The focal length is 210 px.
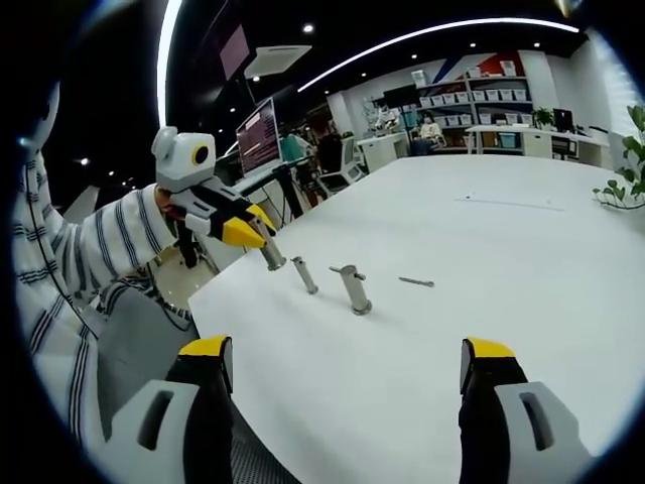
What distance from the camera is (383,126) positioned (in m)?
3.981

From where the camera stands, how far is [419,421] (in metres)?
0.123

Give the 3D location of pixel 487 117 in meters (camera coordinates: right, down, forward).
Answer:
(3.265, -2.795, 3.094)

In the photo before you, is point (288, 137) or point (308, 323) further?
point (288, 137)

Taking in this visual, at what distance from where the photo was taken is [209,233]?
208 mm

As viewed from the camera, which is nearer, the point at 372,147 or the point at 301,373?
the point at 301,373

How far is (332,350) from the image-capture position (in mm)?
224

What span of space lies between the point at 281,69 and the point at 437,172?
359.5cm

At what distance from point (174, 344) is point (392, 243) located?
42.8 centimetres

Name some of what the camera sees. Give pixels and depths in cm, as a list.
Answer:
- held pin (273, 255): 23.2 cm

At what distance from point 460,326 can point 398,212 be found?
339 mm

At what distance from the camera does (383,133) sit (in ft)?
13.372

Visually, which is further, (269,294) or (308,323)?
(269,294)

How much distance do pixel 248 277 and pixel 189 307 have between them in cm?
17.5

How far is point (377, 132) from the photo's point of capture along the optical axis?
13.936 feet

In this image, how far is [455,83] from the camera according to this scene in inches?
125.34

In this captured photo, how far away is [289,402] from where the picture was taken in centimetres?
17.5

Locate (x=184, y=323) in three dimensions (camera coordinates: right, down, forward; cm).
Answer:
(-30.8, 15.5, 33.6)
